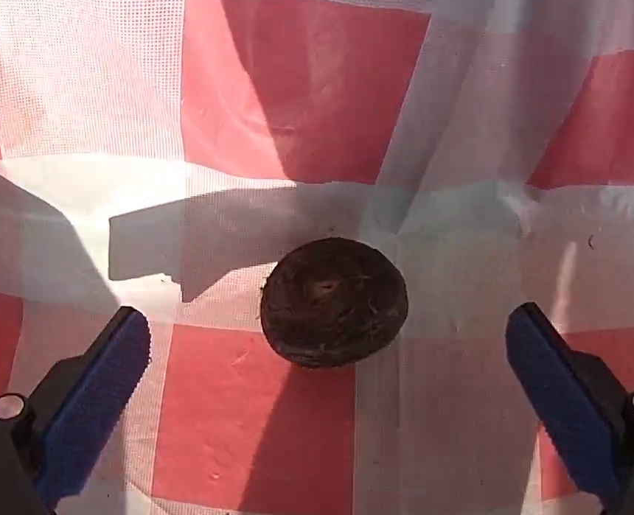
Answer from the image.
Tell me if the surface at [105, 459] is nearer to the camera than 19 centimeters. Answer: yes
